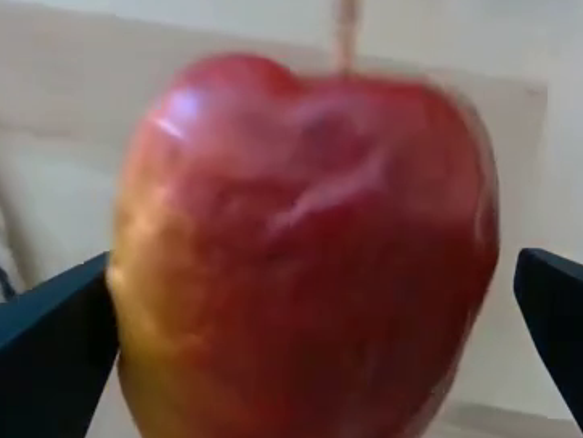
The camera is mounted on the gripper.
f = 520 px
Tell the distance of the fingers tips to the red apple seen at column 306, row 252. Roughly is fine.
3 cm, roughly.

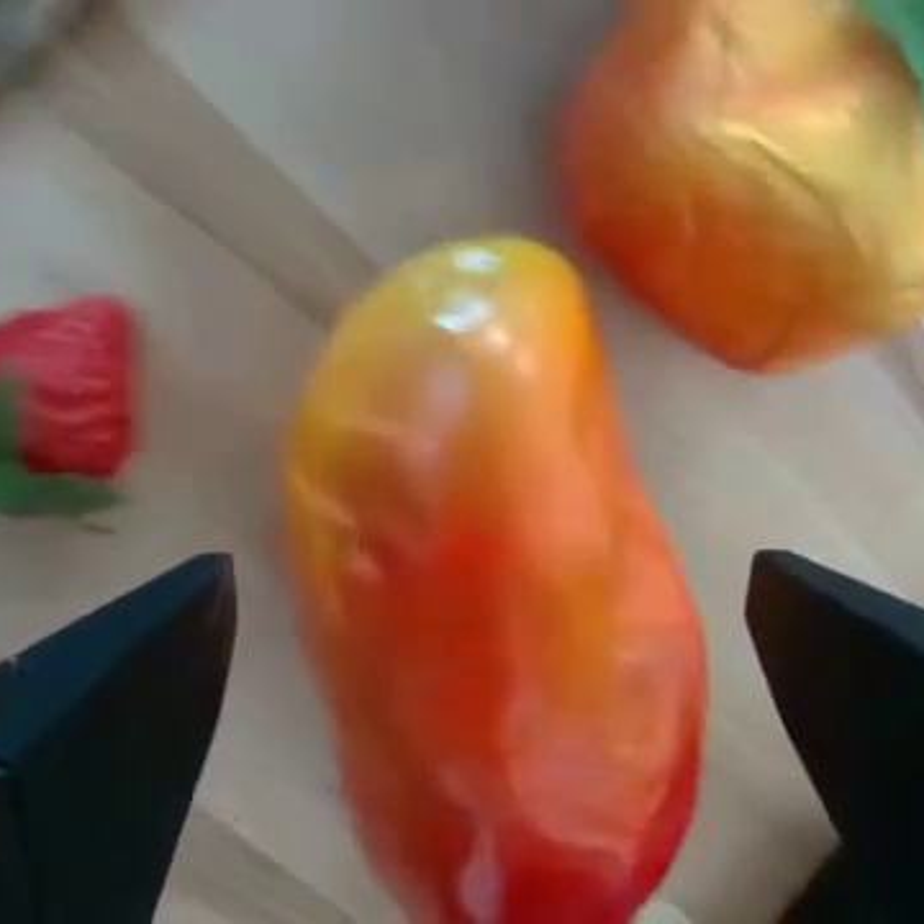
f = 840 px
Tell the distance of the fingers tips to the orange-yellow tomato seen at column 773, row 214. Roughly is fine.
6 cm, roughly.

